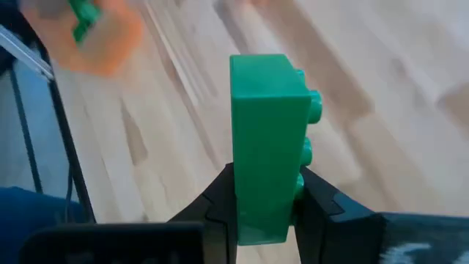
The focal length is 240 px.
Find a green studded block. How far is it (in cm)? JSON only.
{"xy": [267, 132], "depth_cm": 6.6}
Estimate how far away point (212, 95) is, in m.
0.31
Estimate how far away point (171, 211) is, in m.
0.31
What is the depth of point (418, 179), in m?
0.22
